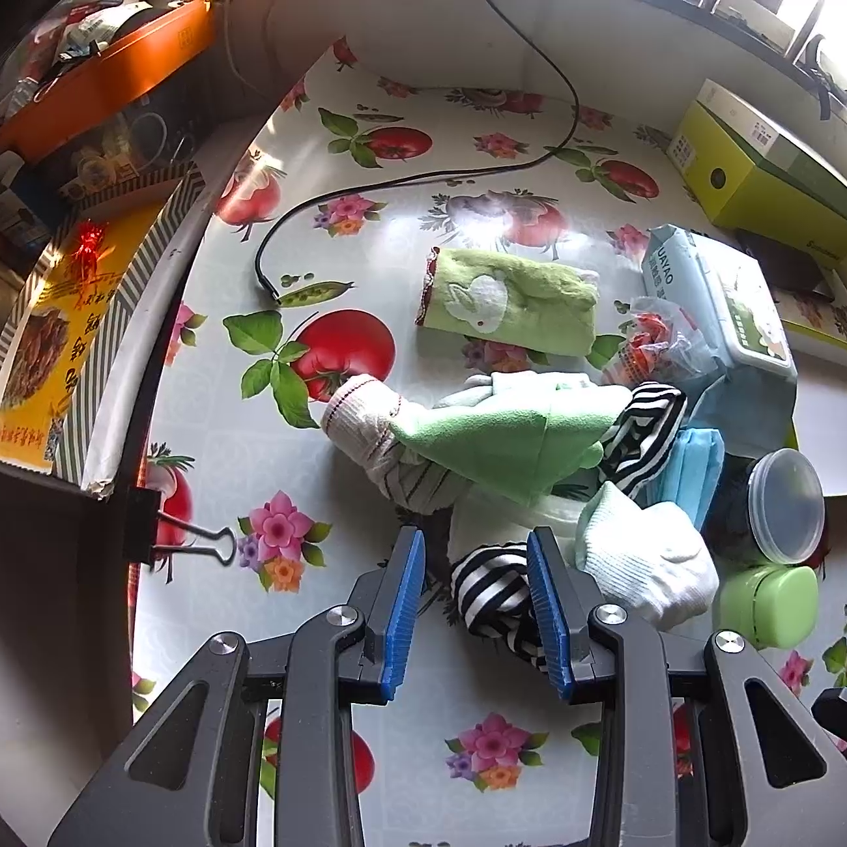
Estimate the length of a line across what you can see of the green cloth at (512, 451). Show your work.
Actual size ~ 5.3 cm
Opposite edges: (508, 390), (517, 502)
Size in the image = sqrt((517 - 508)**2 + (502 - 390)**2) = 112 px
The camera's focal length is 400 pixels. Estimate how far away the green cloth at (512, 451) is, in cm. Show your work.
Distance from the camera = focal length * actual size / size in the image = 400 * 5.3 / 112 = 18.9 cm
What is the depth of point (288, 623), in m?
0.193
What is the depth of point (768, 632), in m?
0.161
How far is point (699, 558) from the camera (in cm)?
16.6
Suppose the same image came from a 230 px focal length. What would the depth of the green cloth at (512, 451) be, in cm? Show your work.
Distance from the camera = focal length * actual size / size in the image = 230 * 5.3 / 112 = 10.9 cm
